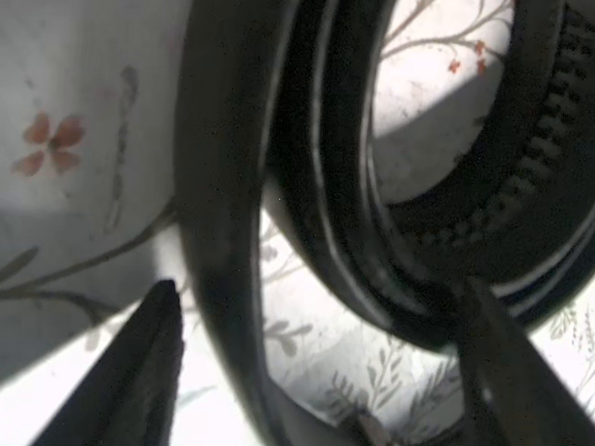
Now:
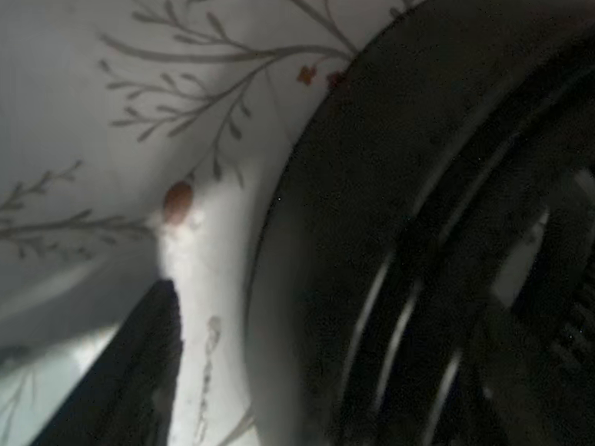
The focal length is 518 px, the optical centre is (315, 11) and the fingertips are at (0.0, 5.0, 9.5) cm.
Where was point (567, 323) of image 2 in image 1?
[534, 137]
